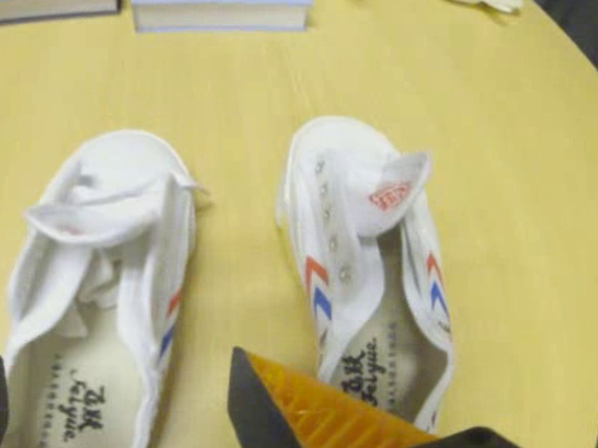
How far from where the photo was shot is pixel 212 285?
25.5 cm

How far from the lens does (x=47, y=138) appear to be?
288mm

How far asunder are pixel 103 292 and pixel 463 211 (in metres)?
0.246

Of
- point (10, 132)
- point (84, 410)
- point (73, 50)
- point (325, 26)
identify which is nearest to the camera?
point (84, 410)

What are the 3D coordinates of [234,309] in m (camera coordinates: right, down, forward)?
(-0.033, 0.053, 0.250)

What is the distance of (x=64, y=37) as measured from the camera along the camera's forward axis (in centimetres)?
35.6

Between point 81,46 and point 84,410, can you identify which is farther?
point 81,46

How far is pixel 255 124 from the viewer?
330 mm

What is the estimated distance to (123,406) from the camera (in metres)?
0.188

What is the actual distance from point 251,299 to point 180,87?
200 millimetres

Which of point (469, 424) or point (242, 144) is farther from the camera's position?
point (242, 144)

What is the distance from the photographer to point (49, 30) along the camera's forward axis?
14.14 inches

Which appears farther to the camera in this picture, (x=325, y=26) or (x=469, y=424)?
(x=325, y=26)

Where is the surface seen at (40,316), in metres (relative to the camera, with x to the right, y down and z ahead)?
(-0.101, 0.046, 0.165)

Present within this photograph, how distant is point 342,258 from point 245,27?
30.1 centimetres

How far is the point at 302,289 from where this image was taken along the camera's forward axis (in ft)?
0.874

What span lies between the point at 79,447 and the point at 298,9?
0.423m

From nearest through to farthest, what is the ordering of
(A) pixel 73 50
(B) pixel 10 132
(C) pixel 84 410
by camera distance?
(C) pixel 84 410 → (B) pixel 10 132 → (A) pixel 73 50

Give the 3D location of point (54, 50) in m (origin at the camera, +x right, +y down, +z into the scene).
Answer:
(-0.205, -0.179, 0.343)

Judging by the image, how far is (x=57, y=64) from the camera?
0.333 m

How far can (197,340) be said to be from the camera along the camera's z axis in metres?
0.236

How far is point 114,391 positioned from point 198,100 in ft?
0.804

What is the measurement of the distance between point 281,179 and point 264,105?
8.0 centimetres
